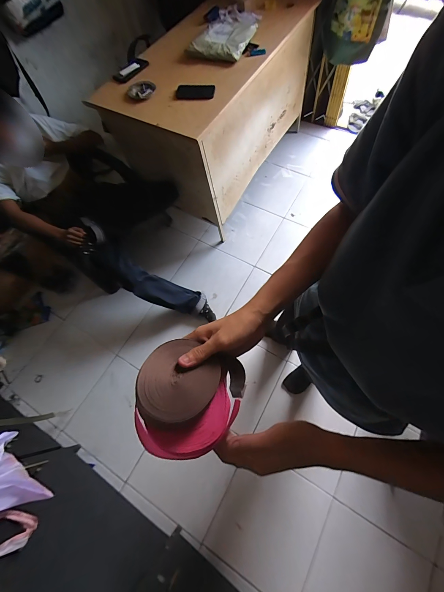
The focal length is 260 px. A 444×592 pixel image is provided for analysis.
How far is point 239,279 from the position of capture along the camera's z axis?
1480 mm

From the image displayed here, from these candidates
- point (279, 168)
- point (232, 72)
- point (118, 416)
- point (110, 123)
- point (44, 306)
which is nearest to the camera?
point (232, 72)

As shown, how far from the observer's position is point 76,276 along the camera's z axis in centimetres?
150.9

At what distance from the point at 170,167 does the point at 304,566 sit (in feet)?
5.619

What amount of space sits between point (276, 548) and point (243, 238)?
144.0 centimetres

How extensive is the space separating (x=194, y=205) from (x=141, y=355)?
2.709 feet

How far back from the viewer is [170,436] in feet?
0.994

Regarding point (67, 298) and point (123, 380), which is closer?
point (123, 380)

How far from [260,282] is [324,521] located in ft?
3.588

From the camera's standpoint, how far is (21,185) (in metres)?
1.197

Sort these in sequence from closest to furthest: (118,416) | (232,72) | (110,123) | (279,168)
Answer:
1. (232,72)
2. (110,123)
3. (118,416)
4. (279,168)

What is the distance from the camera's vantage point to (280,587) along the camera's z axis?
1.030 m

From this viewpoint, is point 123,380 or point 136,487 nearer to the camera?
point 136,487

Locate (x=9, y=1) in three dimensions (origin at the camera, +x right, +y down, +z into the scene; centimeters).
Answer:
(-82.0, -116.4, 100.6)

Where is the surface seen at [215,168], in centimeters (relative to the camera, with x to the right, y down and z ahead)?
(-2.0, -58.3, 112.3)

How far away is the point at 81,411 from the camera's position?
52.55 inches

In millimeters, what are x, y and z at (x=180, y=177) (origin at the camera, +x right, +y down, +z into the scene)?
(-184, -567, 1193)

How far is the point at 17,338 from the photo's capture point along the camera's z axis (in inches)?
58.29

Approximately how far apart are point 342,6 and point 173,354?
1865 millimetres

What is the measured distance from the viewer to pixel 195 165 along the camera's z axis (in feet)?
3.476

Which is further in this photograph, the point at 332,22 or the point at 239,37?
the point at 332,22

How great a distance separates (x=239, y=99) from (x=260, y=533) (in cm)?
177.2

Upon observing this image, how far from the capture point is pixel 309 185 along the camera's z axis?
1646 millimetres
